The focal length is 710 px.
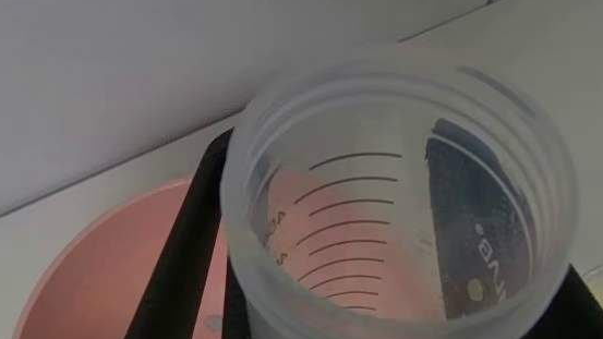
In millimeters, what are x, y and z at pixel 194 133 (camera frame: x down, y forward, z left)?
(-18, 362, 55)

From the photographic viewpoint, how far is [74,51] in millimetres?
280

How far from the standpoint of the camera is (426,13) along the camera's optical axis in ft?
1.252

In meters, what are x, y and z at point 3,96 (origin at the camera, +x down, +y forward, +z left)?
(-0.030, 0.281, 0.121)

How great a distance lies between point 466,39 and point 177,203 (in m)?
0.200

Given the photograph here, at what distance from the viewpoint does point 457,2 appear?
388 millimetres

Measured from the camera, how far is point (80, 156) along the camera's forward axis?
336mm

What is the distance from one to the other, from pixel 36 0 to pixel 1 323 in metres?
0.153

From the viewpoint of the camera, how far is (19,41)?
26.2 cm

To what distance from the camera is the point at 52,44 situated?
0.271 m

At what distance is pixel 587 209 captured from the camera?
34.1cm

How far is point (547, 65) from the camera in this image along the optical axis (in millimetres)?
380

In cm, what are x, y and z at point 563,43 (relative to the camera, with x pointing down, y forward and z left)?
(-6.9, 38.7, -14.3)

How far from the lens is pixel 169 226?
280 millimetres
